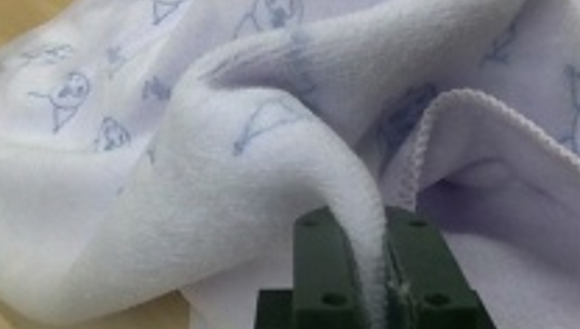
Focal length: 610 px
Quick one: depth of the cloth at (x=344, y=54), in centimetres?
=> roughly 12.5 centimetres
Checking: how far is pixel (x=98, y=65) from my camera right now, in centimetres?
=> roughly 28.2 centimetres
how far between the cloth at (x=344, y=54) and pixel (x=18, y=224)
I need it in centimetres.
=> roughly 14.0 centimetres
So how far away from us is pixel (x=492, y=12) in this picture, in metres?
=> roughly 0.129 metres
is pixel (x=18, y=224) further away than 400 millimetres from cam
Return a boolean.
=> false
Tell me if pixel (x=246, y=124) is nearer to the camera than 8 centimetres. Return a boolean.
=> false
